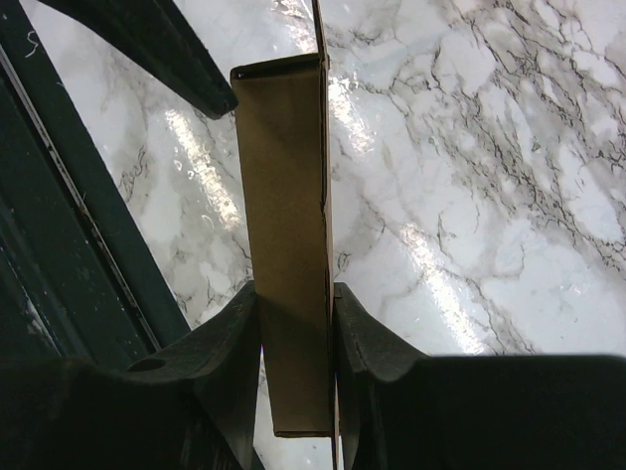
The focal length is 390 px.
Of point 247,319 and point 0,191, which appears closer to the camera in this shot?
point 247,319

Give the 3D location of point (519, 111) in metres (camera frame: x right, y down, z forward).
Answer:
(0.139, -0.083, 0.260)

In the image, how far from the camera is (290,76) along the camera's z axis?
10.2 centimetres

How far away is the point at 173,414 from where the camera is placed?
5.1 centimetres

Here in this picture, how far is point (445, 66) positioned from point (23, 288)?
1.130ft

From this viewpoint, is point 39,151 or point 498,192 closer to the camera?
point 498,192

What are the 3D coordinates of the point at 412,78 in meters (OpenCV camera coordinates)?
(0.067, -0.105, 0.263)

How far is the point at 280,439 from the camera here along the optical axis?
28.8 cm

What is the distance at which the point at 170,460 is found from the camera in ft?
0.182

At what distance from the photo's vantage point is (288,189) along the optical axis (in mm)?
113

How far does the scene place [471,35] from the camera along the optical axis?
259 millimetres

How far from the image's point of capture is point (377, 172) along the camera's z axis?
0.269m

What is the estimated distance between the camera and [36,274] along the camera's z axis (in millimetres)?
290

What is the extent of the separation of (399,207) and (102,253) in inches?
8.66

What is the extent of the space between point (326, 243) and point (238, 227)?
16.9cm

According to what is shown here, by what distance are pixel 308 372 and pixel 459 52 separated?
0.233 metres

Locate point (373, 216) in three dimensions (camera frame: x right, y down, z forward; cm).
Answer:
(4.2, -1.3, 27.1)

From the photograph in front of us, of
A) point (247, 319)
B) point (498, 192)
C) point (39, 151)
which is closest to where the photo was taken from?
point (247, 319)

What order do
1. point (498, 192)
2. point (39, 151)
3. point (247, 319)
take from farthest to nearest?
point (39, 151)
point (498, 192)
point (247, 319)

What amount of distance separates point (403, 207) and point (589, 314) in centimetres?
14.9

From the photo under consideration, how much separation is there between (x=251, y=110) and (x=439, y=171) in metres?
0.191

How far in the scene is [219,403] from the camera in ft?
0.228
